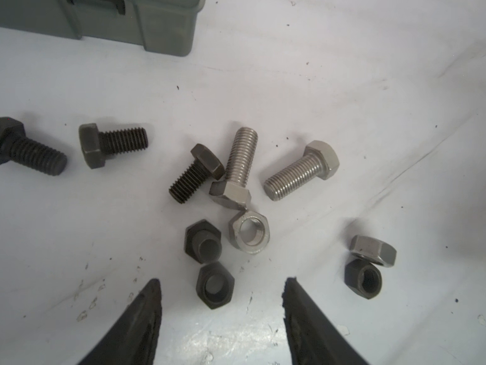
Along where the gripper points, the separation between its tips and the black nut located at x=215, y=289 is 2.5cm.
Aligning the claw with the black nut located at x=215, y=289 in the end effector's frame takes 0.4cm left and 3.2cm down.
